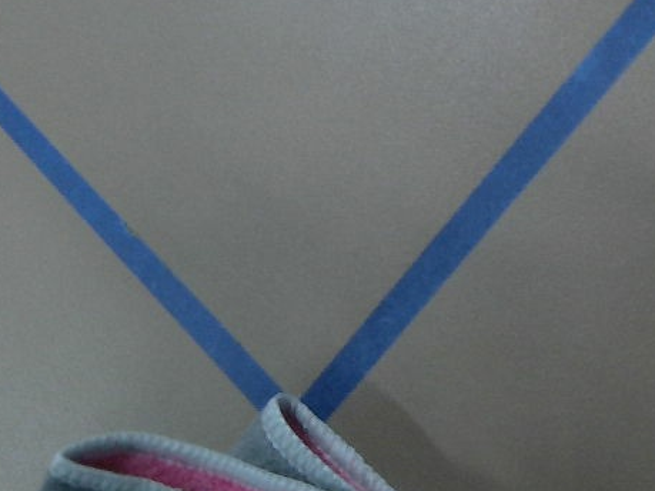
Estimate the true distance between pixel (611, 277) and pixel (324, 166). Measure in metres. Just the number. 0.085
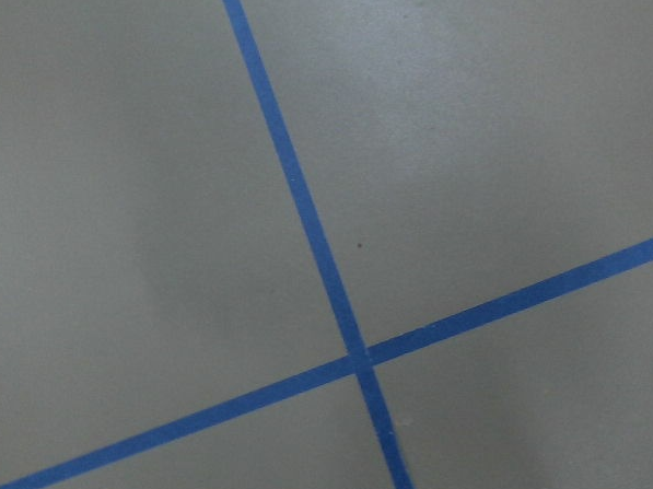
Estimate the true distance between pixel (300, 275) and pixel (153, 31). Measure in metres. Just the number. 0.182
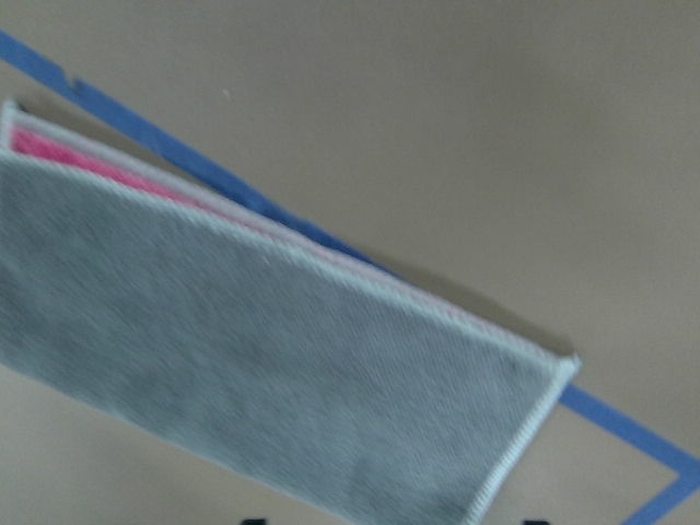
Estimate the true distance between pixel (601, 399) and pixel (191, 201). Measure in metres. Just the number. 0.181
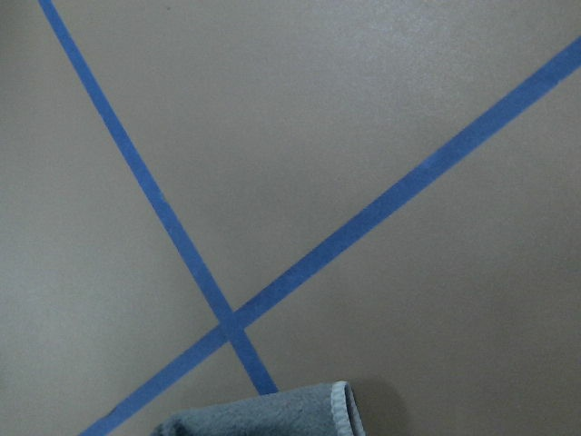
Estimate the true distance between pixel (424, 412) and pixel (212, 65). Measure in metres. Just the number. 0.209
